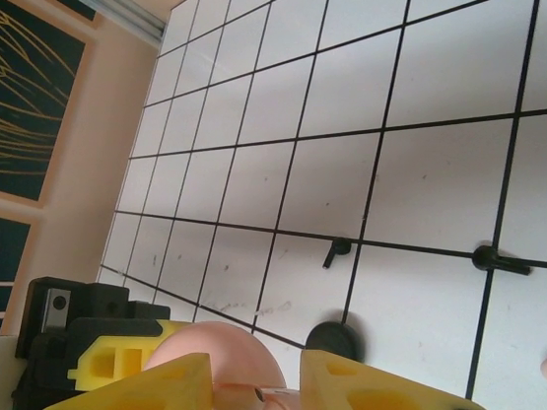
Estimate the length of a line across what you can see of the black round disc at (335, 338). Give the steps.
True size ≈ 4.1 cm
Opposite edges: (311, 333), (363, 345)
Size in pixels = √((363 - 311)² + (345 - 333)²) = 53 px
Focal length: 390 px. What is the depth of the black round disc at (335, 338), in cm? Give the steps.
Distance from the camera = focal length · true size / size in pixels = 390 · 4.1 / 53 = 30.2 cm
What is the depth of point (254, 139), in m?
0.463
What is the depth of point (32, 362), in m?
0.150
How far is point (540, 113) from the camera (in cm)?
25.3
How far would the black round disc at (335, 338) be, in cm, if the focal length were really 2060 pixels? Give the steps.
Distance from the camera = focal length · true size / size in pixels = 2060 · 4.1 / 53 = 159.4 cm
